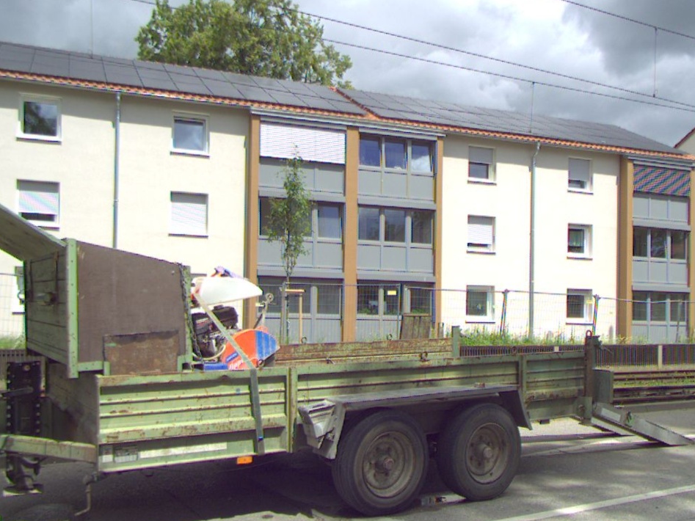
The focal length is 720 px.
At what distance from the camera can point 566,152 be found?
30.4m

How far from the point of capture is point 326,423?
4968mm

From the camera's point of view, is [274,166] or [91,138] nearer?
[91,138]

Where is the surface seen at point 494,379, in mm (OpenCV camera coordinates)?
(1258, 980, 6187)

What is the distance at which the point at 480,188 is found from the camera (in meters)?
28.5

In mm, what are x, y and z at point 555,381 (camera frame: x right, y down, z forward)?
(1885, 1067, 6585)

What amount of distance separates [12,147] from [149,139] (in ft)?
13.7

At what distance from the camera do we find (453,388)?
18.3 feet

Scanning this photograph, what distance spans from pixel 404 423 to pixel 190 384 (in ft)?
5.33

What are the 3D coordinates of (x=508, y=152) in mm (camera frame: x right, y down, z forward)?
(6358, -4071, 29164)

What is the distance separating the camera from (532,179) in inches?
1161

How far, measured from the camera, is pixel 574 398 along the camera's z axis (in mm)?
6649

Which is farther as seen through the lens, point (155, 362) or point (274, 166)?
point (274, 166)

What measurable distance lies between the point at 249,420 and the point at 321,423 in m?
0.50

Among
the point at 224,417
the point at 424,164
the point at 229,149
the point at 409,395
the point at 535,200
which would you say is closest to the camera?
the point at 224,417

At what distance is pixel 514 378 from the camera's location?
246 inches

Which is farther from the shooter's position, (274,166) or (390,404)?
(274,166)

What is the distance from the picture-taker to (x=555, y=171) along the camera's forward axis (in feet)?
98.3

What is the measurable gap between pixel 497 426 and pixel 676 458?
8.79ft

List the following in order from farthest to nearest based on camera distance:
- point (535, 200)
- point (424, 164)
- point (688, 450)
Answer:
point (535, 200) > point (424, 164) > point (688, 450)

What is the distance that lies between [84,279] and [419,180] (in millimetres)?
23237

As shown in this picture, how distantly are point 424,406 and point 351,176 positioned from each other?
2061 centimetres

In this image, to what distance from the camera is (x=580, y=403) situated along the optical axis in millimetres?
6559
